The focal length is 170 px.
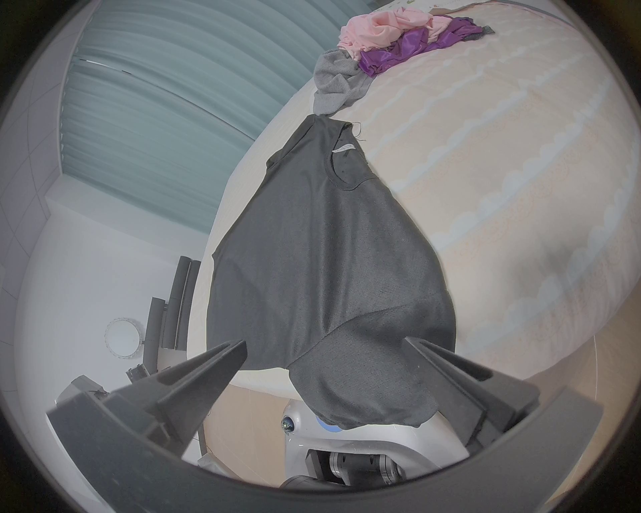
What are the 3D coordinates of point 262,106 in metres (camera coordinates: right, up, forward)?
(-0.484, 1.266, 1.128)

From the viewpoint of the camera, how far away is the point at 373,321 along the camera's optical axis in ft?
0.421

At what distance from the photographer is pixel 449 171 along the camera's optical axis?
5.00 inches

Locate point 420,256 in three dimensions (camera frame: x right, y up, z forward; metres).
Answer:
(0.077, 0.000, 0.120)

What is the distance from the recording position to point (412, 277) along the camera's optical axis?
0.390 ft

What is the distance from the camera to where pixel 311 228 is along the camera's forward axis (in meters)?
0.233

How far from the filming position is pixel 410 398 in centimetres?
9.6

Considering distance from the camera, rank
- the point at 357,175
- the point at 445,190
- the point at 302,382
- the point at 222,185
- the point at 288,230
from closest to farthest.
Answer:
the point at 445,190
the point at 302,382
the point at 357,175
the point at 288,230
the point at 222,185

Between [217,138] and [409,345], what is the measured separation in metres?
1.964

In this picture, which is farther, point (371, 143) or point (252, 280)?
point (252, 280)

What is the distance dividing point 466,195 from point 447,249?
51mm

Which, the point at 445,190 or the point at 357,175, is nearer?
the point at 445,190

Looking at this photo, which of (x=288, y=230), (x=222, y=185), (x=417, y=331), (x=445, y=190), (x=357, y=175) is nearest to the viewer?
(x=417, y=331)

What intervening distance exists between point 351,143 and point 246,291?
12.51 inches

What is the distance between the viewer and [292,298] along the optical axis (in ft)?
0.706

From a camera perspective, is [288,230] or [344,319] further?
[288,230]

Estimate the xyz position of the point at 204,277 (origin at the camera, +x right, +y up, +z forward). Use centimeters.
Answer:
(-51.3, -9.3, 68.1)

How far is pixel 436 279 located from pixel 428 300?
0.053ft

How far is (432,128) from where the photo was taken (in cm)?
14.8

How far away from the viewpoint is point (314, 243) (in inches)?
8.60

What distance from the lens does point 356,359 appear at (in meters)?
0.131

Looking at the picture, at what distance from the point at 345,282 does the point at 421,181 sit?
125 mm

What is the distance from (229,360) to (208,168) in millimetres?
2117
